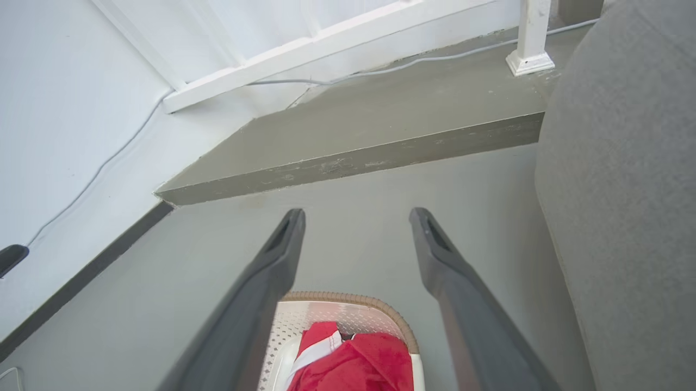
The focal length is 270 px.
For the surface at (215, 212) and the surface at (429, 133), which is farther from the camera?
The surface at (215, 212)
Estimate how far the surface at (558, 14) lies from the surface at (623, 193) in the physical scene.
About 694 millimeters
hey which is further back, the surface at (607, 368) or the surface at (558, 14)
The surface at (558, 14)
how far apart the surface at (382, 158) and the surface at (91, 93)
About 675 millimeters
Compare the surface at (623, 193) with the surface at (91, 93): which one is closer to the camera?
The surface at (623, 193)
